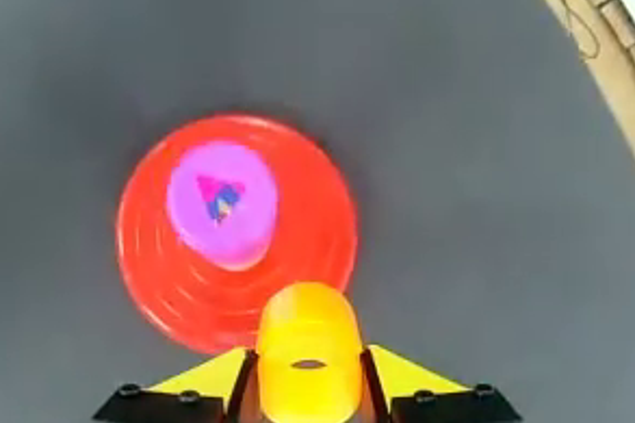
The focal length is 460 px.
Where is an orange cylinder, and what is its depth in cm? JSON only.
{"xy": [306, 356], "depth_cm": 9.5}
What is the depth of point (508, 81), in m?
0.385
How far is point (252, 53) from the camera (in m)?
0.350
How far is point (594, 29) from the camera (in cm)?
131.7
